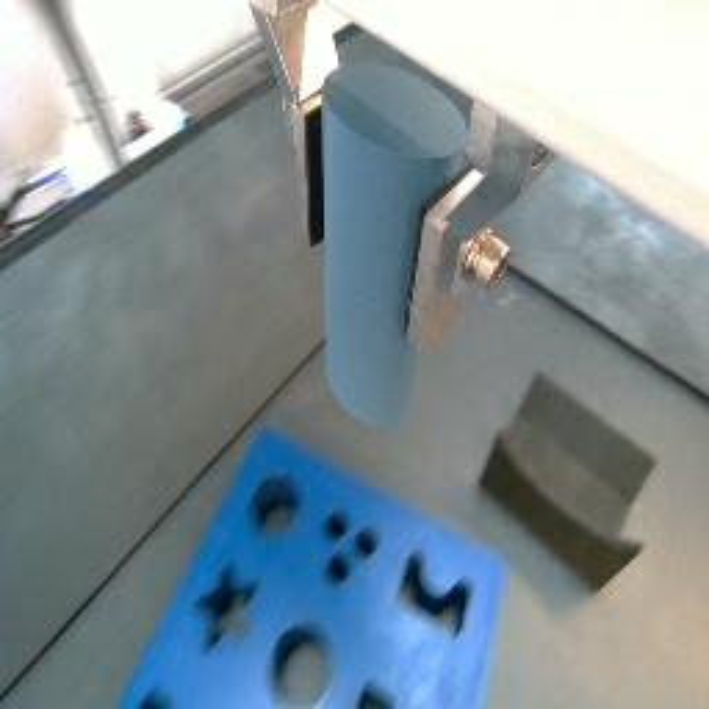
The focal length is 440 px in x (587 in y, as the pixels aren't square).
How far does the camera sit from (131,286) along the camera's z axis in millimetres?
397

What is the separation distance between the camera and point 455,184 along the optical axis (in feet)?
0.378

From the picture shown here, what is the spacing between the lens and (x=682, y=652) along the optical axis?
35.3 cm

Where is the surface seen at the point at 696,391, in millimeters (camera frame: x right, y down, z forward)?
(385, 28, 472)

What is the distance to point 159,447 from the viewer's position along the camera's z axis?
0.409m

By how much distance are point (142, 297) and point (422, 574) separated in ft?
1.012

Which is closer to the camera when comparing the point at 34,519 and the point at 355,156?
the point at 355,156

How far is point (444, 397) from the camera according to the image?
476 millimetres

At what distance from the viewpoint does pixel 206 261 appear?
0.435 metres

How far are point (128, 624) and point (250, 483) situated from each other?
0.138 meters

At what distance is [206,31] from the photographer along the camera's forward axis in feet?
2.920

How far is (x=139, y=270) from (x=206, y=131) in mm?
127

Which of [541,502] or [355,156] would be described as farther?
[541,502]

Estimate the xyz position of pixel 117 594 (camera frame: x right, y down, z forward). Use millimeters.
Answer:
(-203, 158, 382)

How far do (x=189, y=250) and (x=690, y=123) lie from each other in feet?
1.378

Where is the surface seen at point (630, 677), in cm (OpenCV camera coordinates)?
(22.8, 19.3, 34.5)

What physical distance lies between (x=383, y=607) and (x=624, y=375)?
0.350 metres

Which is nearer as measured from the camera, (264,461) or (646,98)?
(646,98)

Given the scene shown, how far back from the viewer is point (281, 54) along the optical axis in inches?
4.82

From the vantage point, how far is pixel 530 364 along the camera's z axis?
495mm

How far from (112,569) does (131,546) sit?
0.79 inches

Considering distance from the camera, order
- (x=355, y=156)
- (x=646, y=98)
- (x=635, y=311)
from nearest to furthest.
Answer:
1. (x=646, y=98)
2. (x=355, y=156)
3. (x=635, y=311)

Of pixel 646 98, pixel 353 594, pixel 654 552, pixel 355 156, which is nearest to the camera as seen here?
pixel 646 98
